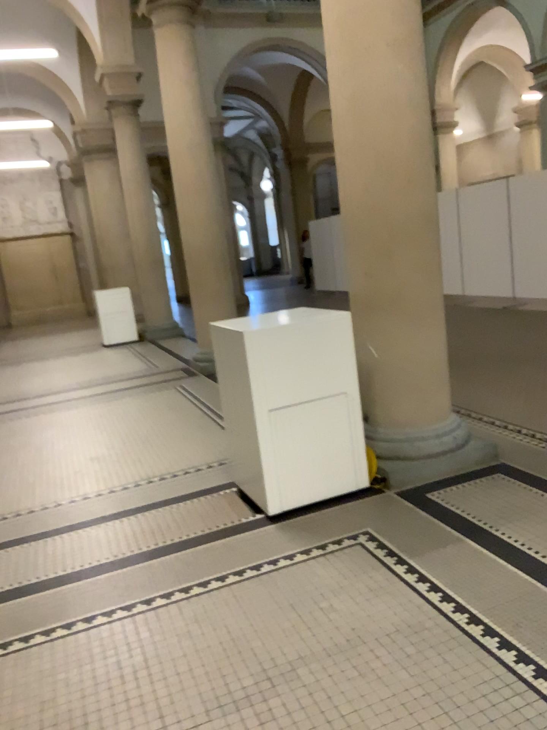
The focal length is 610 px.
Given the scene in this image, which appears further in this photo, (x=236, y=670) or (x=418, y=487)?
(x=418, y=487)

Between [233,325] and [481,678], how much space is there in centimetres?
188

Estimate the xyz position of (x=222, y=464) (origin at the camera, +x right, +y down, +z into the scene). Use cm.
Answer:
(-35, 67, 405)

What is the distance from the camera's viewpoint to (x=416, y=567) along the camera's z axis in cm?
252

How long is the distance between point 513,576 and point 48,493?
2838 mm

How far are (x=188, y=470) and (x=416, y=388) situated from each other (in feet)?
5.22

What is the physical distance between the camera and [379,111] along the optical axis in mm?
3164

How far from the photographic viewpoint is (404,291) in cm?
333

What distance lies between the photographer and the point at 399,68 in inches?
123

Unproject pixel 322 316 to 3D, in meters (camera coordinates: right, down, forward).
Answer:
(0.25, -0.24, 3.19)

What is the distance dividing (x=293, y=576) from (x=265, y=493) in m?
0.65

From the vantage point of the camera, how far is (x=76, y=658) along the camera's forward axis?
7.33 feet

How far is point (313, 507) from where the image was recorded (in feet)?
10.6

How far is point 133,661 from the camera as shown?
2.17 m

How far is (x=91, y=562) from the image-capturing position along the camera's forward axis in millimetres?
2947

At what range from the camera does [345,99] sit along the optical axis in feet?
10.5

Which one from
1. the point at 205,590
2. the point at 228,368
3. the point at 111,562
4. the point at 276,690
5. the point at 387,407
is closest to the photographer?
the point at 276,690

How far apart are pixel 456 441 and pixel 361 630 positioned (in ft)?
5.25

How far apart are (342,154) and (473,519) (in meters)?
1.97

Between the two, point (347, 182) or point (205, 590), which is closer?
point (205, 590)

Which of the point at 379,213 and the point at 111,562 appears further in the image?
the point at 379,213

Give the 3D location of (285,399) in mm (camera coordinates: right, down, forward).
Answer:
(52, 185, 3123)

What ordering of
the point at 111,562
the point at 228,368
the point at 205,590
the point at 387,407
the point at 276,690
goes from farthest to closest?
the point at 387,407 > the point at 228,368 > the point at 111,562 > the point at 205,590 > the point at 276,690
